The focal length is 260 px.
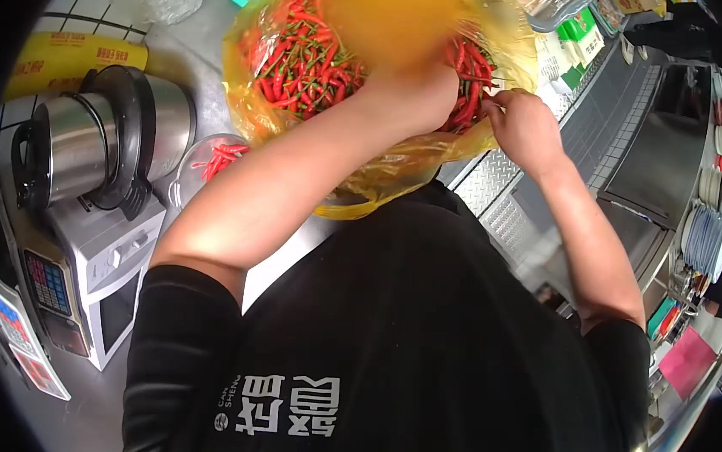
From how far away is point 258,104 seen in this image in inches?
10.45

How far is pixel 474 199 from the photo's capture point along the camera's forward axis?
1.227 metres

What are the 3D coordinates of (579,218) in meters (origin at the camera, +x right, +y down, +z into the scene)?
(0.242, -0.010, 0.215)

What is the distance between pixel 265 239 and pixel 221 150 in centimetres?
23.3

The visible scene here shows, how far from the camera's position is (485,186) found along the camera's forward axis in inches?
47.58

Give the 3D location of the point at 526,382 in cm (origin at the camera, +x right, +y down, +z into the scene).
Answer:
(73.1, 70.4, 83.6)

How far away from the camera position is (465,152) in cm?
30.5

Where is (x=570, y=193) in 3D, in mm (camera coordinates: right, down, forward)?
(233, -38, 221)

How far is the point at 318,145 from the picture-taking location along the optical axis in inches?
7.81

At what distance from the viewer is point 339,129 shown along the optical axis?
0.654 feet

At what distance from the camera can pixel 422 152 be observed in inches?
11.79

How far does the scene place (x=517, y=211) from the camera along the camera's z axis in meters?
1.281

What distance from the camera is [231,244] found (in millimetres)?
196
